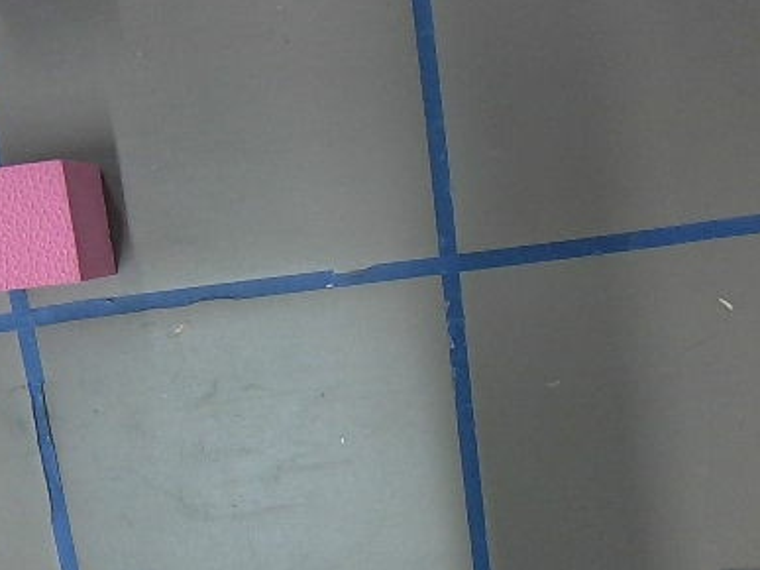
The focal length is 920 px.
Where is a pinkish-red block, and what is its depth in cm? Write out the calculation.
Pixel: (26, 221)
Edge pixels: (21, 166), (37, 285)
Size in the image = sqrt((37 - 21)^2 + (285 - 166)^2) = 120 px
Real size ≈ 5.7 cm
Distance from the camera = focal length * real size / size in the image = 920 * 5.7 / 120 = 43.7 cm
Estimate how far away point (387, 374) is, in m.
0.515
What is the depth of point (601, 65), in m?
0.482
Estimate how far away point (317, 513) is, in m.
0.531
